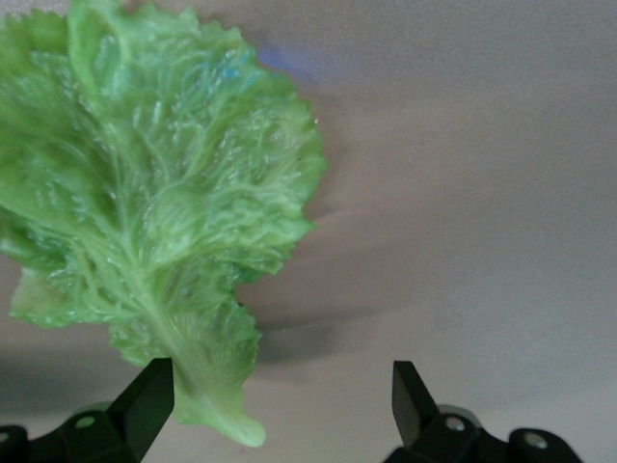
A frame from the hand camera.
Aligning the claw with the lettuce in the gripper frame takes 3.4 centimeters to the left and 8.6 centimeters up.
